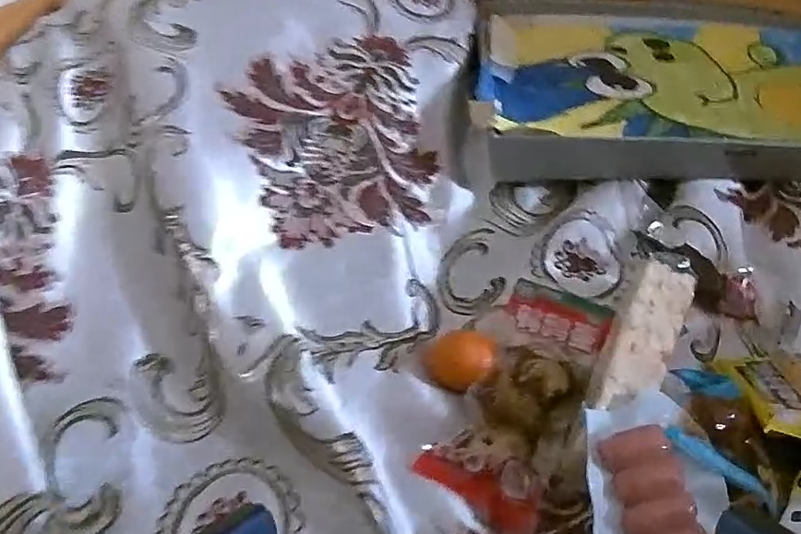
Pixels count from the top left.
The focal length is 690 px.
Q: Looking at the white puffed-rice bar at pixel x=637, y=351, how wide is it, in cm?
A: 3.3 centimetres.
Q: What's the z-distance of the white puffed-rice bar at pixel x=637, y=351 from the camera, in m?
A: 0.328 metres.
